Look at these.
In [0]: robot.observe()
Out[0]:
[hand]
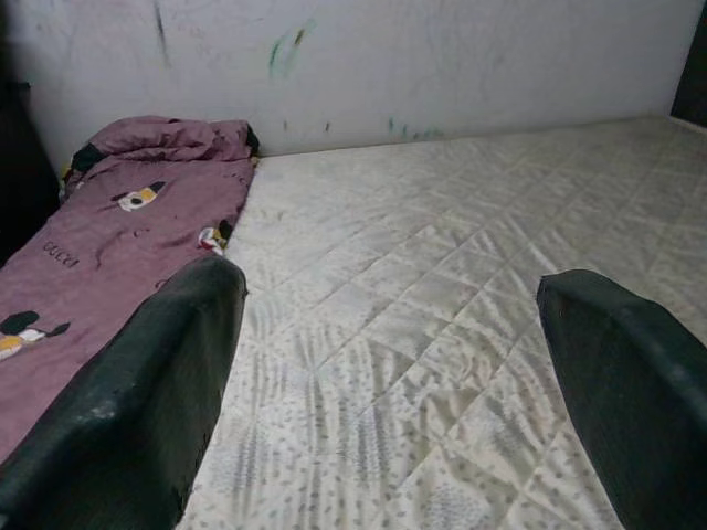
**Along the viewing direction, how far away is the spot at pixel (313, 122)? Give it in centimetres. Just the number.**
131.5

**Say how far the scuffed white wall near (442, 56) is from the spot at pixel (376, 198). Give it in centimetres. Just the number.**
51.3

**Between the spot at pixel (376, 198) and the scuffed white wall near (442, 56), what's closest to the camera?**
spot at pixel (376, 198)

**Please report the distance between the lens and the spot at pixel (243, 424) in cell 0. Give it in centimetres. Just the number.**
55.1

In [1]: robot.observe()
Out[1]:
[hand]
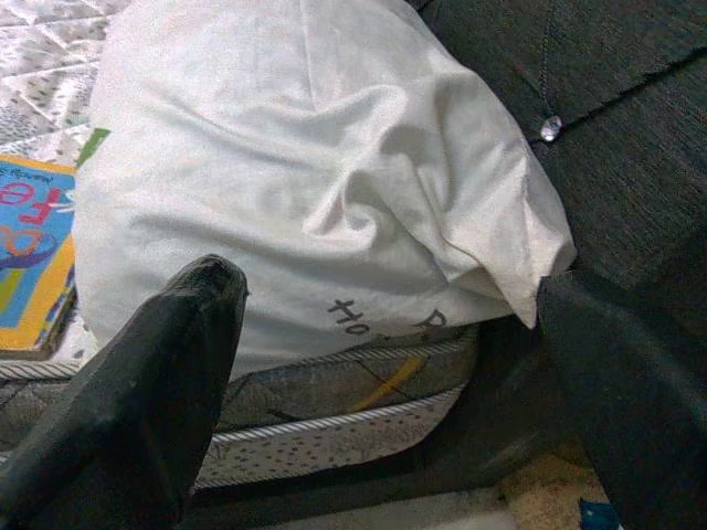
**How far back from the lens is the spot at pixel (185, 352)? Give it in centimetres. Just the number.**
6.9

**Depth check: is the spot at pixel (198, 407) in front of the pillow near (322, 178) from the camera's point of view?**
yes

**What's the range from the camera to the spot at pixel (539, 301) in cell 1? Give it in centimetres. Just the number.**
10.3

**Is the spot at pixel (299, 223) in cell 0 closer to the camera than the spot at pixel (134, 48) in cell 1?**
no

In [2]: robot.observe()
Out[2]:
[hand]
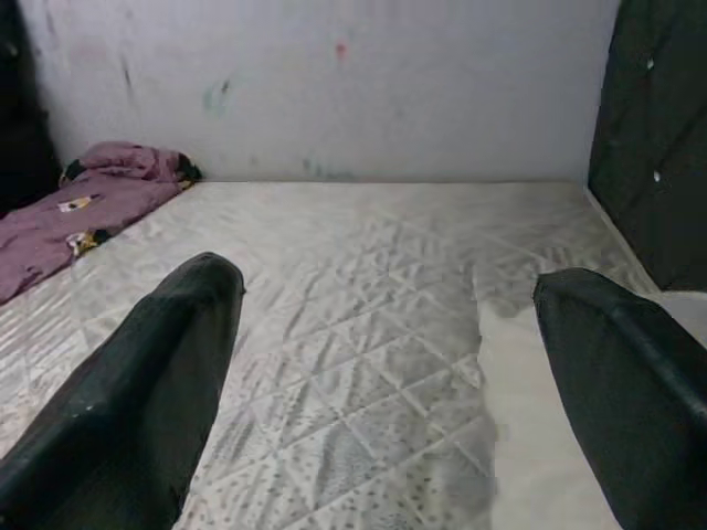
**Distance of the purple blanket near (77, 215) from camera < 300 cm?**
yes

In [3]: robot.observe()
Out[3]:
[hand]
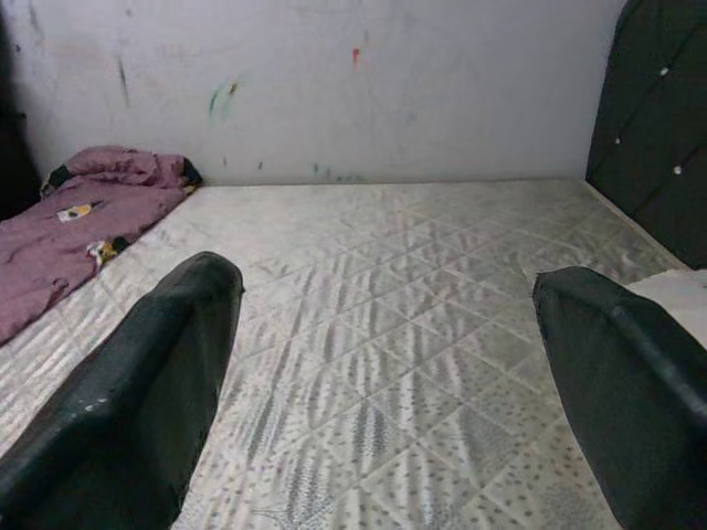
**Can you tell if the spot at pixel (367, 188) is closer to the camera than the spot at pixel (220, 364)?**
no

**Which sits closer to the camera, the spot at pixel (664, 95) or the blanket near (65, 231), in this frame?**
spot at pixel (664, 95)

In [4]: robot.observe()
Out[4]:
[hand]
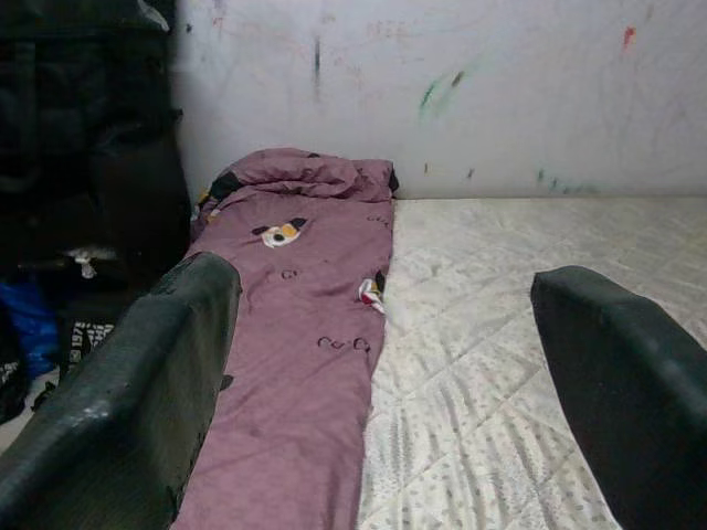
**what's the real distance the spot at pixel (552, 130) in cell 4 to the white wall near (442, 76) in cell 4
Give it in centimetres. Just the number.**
32.3

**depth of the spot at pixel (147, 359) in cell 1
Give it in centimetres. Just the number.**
6.2

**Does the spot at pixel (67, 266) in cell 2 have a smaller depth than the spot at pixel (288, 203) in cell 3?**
yes

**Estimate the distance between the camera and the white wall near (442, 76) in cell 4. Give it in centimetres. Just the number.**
113.2

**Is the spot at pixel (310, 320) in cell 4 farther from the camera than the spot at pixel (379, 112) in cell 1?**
yes

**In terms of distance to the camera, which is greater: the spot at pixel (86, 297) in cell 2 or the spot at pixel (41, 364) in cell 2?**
spot at pixel (86, 297) in cell 2

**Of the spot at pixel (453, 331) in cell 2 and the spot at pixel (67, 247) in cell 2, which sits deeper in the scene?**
spot at pixel (67, 247) in cell 2

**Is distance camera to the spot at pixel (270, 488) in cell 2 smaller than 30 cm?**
no

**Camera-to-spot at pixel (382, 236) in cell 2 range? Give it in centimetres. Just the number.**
110.2

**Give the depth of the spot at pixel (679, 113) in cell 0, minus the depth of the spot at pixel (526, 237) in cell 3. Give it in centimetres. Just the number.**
24.7

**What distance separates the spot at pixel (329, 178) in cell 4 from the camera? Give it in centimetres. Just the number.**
116.5

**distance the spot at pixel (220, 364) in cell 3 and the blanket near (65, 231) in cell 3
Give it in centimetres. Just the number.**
134.9

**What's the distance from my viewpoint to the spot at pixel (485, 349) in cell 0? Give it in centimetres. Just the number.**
62.1

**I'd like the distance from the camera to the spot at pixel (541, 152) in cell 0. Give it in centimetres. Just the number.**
121.0

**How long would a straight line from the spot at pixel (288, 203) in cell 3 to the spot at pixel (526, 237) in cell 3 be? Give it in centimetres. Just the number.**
68.0

